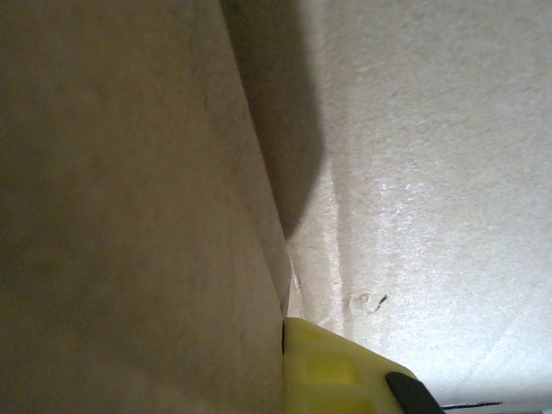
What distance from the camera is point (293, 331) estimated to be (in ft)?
0.27

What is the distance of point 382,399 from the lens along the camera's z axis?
0.182 ft

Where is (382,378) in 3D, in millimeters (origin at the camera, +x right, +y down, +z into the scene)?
(20, 31, 61)

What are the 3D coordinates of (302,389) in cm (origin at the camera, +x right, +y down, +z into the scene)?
(0.5, 3.1, 5.8)

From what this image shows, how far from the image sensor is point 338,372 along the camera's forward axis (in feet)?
0.23

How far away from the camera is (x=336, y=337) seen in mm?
77

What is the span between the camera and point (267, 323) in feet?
0.24

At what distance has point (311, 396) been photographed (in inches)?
2.25

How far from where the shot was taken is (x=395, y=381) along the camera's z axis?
0.195 ft

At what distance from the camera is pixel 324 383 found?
0.06 meters

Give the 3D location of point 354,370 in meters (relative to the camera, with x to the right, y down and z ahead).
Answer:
(0.016, 0.032, 0.065)

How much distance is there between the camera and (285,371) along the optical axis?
64 millimetres
